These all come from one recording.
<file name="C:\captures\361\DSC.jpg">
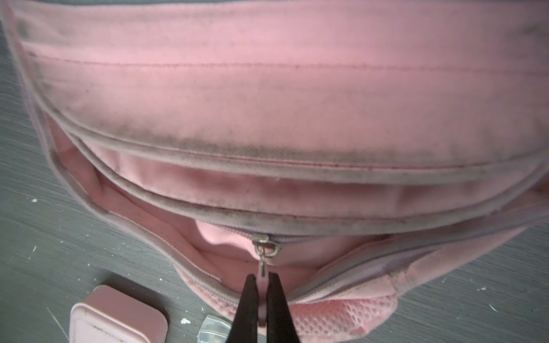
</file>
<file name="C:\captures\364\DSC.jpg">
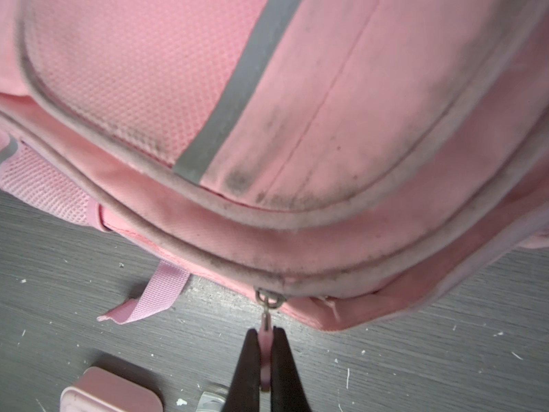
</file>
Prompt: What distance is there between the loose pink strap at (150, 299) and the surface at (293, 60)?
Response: 188 millimetres

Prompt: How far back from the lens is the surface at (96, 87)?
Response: 85 millimetres

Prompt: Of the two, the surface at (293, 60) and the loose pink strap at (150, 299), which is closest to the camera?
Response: the surface at (293, 60)

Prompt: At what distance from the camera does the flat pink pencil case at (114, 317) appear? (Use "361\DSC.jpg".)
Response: 169 millimetres

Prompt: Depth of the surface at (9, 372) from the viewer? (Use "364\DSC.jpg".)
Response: 248 millimetres

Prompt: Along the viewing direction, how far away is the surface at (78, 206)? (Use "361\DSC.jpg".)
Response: 177 millimetres

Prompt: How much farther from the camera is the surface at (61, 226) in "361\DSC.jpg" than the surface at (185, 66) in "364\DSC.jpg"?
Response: 105 millimetres

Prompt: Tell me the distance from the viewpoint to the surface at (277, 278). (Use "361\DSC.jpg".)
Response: 84 millimetres

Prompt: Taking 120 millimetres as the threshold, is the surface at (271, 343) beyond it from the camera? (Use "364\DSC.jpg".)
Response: nope

